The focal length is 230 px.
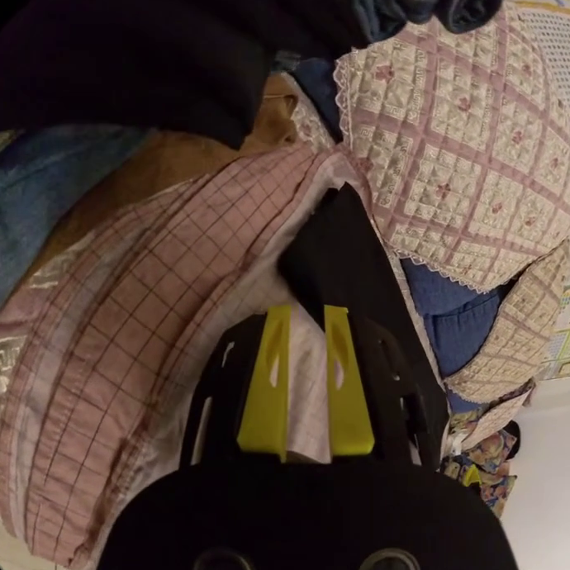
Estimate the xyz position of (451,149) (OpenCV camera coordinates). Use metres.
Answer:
(0.318, -0.281, 0.343)

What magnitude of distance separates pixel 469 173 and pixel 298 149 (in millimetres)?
371

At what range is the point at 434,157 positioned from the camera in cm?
36.0

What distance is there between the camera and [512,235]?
17.30 inches

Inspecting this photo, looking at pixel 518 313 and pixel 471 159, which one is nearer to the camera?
pixel 471 159

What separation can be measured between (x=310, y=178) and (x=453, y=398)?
56.75 inches

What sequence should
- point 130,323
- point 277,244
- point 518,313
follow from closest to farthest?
point 130,323
point 277,244
point 518,313

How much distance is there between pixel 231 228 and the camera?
0.211m

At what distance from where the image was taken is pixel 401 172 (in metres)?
0.399

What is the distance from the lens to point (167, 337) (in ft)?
0.503

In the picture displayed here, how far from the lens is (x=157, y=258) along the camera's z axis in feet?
0.528

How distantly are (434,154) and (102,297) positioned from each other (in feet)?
1.763

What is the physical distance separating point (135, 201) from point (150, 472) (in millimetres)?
200

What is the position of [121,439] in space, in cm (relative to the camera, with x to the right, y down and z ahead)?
(-11.4, 9.9, 11.2)

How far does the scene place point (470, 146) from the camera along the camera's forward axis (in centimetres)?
33.1

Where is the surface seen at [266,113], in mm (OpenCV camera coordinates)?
(-28, -213, 247)

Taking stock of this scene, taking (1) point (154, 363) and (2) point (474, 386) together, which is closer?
(1) point (154, 363)

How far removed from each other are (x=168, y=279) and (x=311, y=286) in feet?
0.499

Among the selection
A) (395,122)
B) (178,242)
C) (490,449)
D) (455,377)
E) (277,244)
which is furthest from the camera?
(490,449)

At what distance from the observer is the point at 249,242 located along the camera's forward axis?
8.79 inches

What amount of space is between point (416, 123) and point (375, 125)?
0.079 m

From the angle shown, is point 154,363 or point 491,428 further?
point 491,428

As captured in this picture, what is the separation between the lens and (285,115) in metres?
0.256
